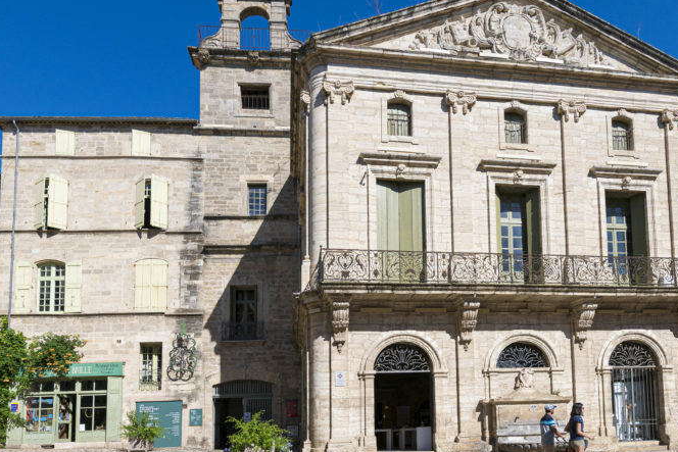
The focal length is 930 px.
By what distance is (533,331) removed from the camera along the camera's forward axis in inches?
822

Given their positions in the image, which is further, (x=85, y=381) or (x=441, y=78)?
(x=85, y=381)

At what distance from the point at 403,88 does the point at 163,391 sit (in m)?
13.8

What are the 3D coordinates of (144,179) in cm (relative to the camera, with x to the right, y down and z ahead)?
(-639, -156, 3097)

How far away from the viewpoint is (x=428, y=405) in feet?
79.3

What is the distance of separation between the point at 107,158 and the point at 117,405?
26.6 ft

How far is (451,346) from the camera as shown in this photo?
67.0ft

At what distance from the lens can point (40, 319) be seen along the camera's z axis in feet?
99.3

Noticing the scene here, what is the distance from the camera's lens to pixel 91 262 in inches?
1211

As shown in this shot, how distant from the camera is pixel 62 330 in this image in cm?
3026

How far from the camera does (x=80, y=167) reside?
103ft

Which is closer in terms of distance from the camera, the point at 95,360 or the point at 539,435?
the point at 539,435

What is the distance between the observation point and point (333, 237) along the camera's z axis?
66.8 ft

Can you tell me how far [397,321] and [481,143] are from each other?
15.6 feet

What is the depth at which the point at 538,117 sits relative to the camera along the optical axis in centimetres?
2206

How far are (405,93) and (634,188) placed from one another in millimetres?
6038

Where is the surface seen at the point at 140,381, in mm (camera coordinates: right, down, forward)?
(-6276, 4909, 30097)

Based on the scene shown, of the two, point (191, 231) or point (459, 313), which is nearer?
point (459, 313)

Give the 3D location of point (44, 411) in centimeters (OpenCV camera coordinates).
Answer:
(-921, 581, 2997)

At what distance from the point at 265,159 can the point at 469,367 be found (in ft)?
45.3

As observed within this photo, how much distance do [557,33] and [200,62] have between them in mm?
14129
